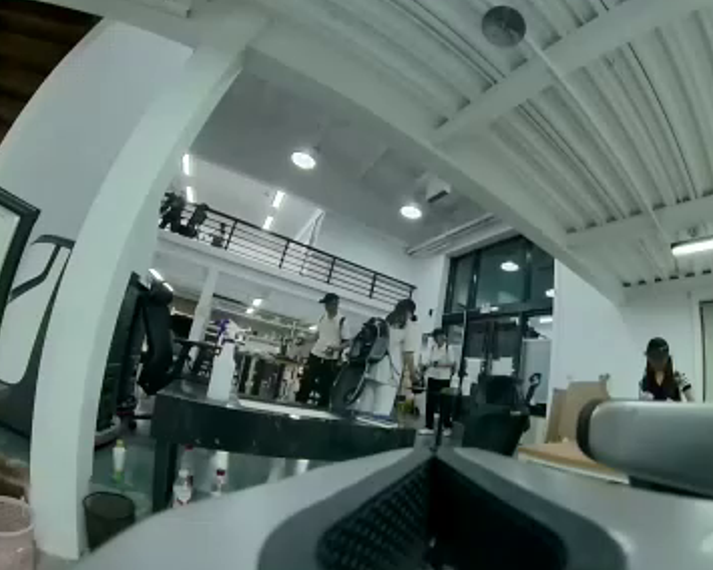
[request] Can you measure the spot at pixel [159, 259] to the spot at pixel [571, 167]? (in feet)
[reply] 25.6
[request] Find the real distance, not the image one, between the spray bottle seen at [221, 374] and the spot at pixel [611, 195]. (in feet)
[reply] 9.5
[request] What's the camera depth reading for the spray bottle seen at [221, 374]? (in feet)
[reply] 3.4
[request] Could you estimate how far the spot at pixel [611, 195] is from the camera? (in feet)
[reply] 6.3
[request] Give the depth of the spot at pixel [535, 318] relative to the camera. (in feet)
[reply] 16.3
[request] Compare the spot at pixel [378, 263] with the spot at pixel [571, 167]: which one is closer to the camera?
[reply] spot at pixel [571, 167]
